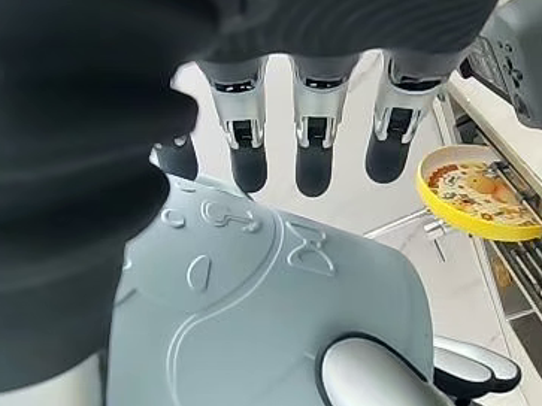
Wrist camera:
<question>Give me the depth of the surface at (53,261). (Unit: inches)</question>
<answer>2.1 inches</answer>
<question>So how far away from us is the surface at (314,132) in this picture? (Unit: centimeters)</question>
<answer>16.5 centimeters</answer>
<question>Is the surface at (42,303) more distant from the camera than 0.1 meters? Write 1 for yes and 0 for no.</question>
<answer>0</answer>
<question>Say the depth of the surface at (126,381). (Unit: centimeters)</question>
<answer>10.4 centimeters</answer>
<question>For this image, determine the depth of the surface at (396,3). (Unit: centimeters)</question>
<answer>7.4 centimeters</answer>
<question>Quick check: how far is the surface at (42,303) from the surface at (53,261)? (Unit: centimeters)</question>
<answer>0.6 centimeters</answer>
